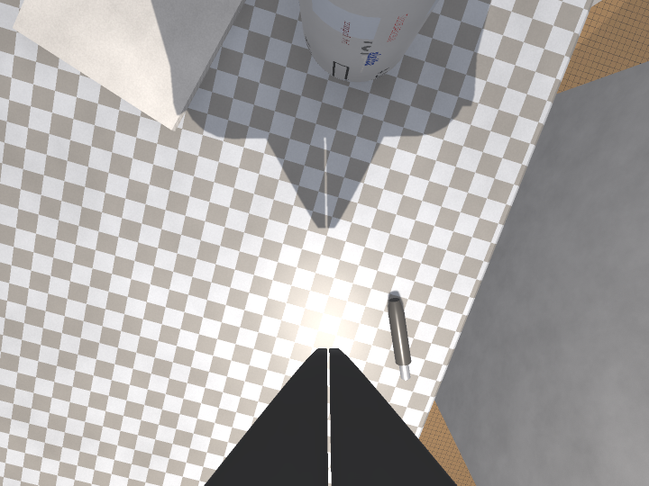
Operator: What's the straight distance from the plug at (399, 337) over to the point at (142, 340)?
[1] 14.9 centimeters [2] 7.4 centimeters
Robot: 1
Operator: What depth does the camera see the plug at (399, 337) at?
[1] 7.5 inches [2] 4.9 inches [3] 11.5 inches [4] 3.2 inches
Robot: 1
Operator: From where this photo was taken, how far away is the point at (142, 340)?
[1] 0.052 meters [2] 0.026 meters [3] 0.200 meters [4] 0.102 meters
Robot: 3
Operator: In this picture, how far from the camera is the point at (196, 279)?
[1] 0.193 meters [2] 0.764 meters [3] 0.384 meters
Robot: 1
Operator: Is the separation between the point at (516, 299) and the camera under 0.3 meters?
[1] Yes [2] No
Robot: 2
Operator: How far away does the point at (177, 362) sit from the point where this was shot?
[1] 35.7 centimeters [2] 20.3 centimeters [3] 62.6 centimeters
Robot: 2
